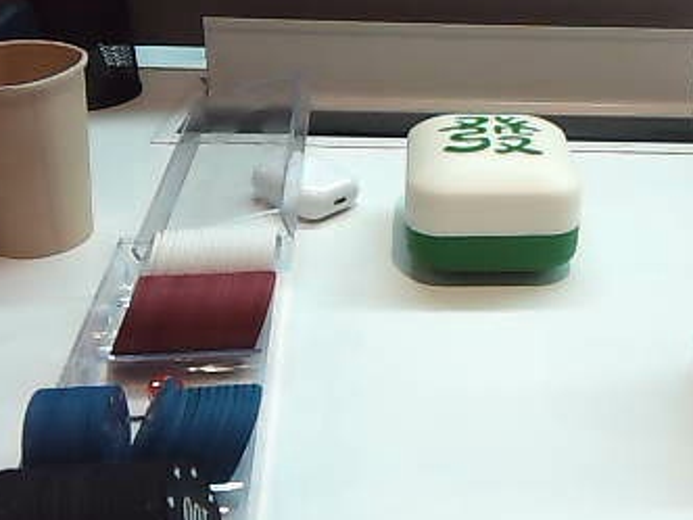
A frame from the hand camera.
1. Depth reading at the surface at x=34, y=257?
51.2 cm.
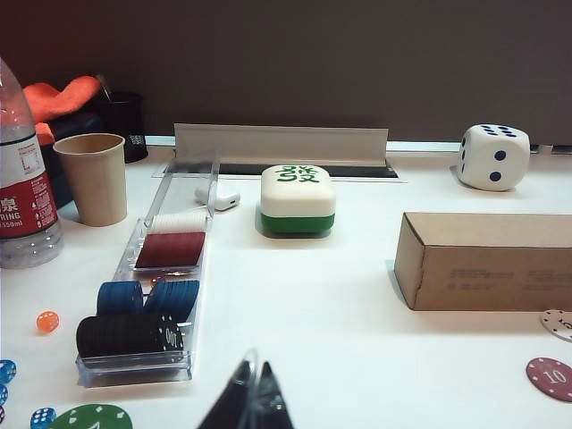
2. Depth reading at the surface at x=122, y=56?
67.3 cm.
